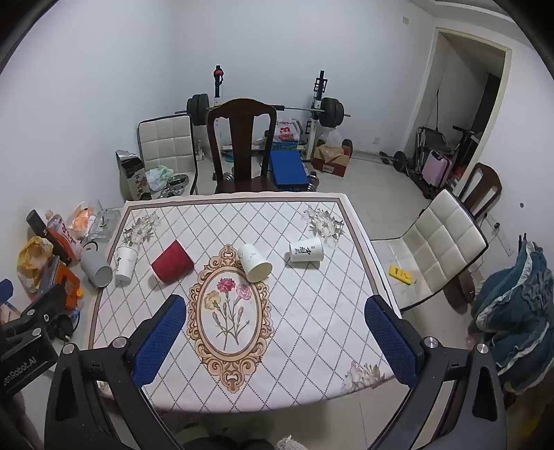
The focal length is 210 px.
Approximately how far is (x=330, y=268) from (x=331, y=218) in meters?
0.213

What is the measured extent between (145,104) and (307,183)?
1492mm

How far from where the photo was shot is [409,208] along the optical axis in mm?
2042

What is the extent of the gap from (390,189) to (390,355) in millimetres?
2597

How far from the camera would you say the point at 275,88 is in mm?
1877

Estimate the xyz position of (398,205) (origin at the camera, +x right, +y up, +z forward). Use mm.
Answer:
(1346, 326, 2048)

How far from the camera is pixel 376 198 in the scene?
2066mm

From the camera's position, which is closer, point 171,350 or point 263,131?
point 171,350

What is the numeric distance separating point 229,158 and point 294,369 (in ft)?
7.596

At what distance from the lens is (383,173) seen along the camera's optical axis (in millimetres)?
2470

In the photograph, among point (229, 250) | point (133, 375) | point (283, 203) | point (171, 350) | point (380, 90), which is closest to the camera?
point (133, 375)

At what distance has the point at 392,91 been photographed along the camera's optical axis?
192.4cm

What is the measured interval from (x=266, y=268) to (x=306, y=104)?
2.204 m

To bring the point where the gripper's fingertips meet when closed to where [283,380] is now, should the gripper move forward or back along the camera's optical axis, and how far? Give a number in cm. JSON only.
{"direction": "forward", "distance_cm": 27.4}

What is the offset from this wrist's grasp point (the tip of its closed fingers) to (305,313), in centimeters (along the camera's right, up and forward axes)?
(7.7, -16.4, 39.0)

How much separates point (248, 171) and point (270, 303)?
1.023m

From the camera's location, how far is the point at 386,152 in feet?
8.693

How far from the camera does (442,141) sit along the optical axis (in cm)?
227.6

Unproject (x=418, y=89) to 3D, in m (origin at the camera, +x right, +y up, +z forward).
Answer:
(1.900, 1.931, 1.853)

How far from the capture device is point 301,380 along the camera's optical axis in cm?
40.4

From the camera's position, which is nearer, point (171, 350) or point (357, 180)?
point (171, 350)

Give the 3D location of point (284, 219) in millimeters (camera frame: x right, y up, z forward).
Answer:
(31, 54, 727)

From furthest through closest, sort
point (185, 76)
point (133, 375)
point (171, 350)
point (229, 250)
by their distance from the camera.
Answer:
point (185, 76) → point (229, 250) → point (171, 350) → point (133, 375)

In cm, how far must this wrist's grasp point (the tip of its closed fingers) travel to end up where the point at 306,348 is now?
41.1

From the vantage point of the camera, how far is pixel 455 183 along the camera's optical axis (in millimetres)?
1899

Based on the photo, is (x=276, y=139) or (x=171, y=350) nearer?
(x=171, y=350)

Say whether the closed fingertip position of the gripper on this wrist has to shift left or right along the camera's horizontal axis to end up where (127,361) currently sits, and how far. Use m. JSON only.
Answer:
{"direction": "left", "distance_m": 0.057}
